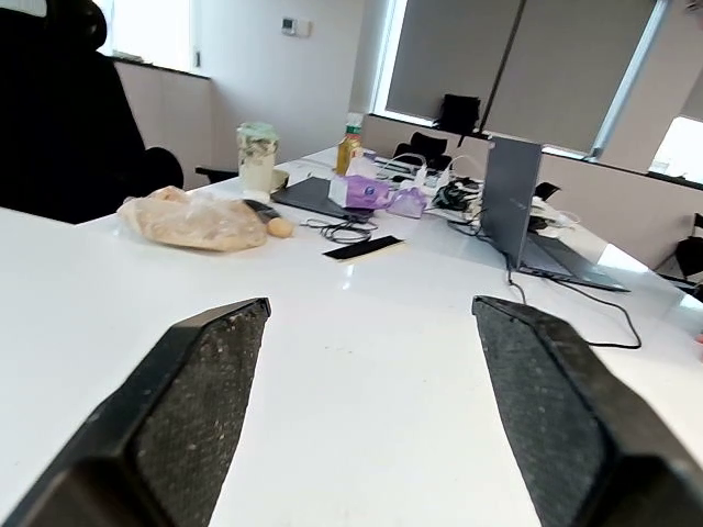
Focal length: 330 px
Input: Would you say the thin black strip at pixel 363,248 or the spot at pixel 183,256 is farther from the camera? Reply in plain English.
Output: Looks like the thin black strip at pixel 363,248.
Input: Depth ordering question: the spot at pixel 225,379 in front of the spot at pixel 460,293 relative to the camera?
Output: Yep
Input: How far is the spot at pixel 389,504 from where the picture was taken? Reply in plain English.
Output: It's 223 millimetres away.
